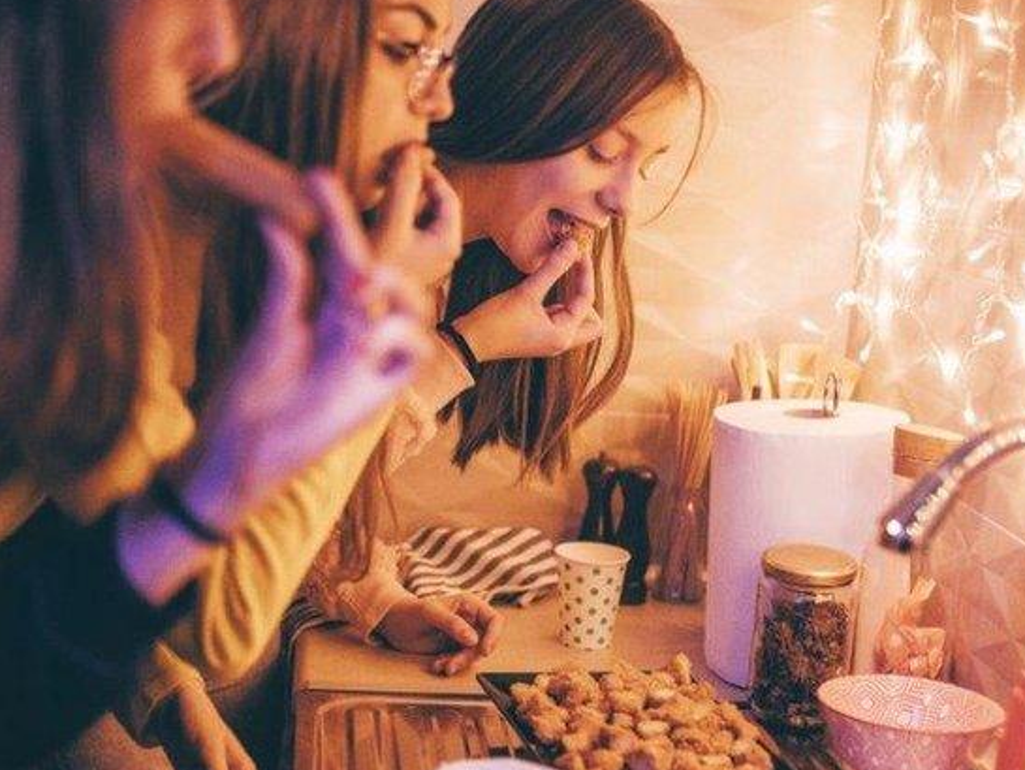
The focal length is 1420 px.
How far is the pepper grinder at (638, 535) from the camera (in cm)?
195.7
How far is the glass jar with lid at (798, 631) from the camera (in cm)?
149.5
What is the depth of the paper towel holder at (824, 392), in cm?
160.4
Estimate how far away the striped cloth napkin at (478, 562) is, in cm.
192.2
